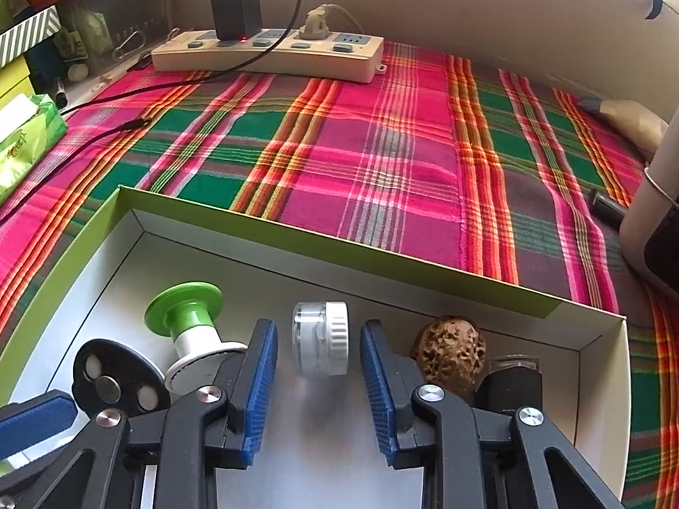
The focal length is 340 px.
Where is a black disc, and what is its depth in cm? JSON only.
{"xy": [115, 381], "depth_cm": 9.8}
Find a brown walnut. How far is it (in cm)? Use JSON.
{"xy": [449, 354], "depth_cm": 10.1}
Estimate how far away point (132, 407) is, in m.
0.098
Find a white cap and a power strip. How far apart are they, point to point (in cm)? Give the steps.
White cap: at (319, 345), depth ≈ 11.0 cm
Power strip: at (309, 61), depth ≈ 27.6 cm
Offset in the image plane ≈ 20.0 cm
Depth offset = 27.6 − 11.0 = 16.6 cm
Total distance = √(offset in the image plane² + depth offset²) = √(20.0² + 16.6²) = 26.0 cm
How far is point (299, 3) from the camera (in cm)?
37.4
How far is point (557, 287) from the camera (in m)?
0.146
